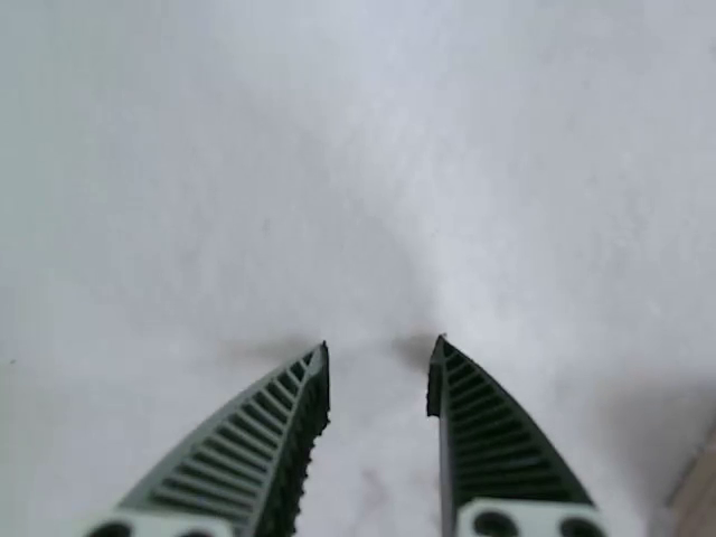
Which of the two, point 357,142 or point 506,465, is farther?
point 357,142

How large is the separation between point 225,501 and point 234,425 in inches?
0.67

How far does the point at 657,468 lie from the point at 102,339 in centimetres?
15.0

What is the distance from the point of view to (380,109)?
120 millimetres

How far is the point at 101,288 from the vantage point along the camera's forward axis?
127 mm

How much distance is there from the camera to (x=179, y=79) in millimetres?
118

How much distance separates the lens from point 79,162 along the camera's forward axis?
12.2 centimetres

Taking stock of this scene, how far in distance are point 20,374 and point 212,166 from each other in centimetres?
7.4

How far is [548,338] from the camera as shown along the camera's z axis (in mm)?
130

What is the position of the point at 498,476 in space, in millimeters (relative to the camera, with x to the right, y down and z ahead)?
(23, 34, 82)

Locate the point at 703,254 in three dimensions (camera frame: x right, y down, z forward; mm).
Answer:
(86, -4, 126)

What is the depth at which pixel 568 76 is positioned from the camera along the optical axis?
4.69 inches

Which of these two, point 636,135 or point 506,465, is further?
point 636,135

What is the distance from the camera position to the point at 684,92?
4.72 inches

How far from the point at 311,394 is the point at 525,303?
5.9 centimetres

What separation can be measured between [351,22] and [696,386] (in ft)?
0.414

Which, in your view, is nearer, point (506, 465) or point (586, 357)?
point (506, 465)

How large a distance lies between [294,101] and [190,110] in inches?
0.97

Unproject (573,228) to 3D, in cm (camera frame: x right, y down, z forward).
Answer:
(5.3, -1.0, 12.5)

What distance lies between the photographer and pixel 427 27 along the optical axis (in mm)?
117

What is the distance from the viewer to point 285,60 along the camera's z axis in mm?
118
